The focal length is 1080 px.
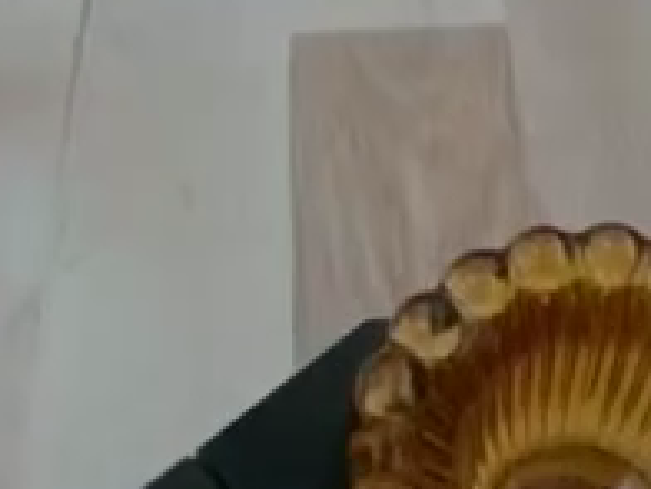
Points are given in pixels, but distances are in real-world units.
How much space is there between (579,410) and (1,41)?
0.179 metres

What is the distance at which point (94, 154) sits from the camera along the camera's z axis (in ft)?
0.713

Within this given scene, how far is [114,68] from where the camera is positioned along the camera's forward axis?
0.230 metres

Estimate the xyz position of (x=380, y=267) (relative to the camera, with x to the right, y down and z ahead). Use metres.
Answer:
(0.011, 0.004, 0.199)

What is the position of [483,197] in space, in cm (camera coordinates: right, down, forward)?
(3.1, -0.9, 20.7)

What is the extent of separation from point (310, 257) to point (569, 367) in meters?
0.115

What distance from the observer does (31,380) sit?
0.190 m

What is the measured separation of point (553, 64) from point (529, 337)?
14.9cm

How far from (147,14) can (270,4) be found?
26mm

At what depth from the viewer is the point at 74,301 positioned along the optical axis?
7.83 inches

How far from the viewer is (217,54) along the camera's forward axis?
231mm

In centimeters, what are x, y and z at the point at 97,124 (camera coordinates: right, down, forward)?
(-4.4, -2.4, 22.2)

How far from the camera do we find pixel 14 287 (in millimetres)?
201

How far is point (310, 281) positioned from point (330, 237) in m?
0.010

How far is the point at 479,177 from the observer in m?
0.209

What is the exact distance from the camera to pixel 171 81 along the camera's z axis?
0.747ft

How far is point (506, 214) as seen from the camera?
0.670 ft
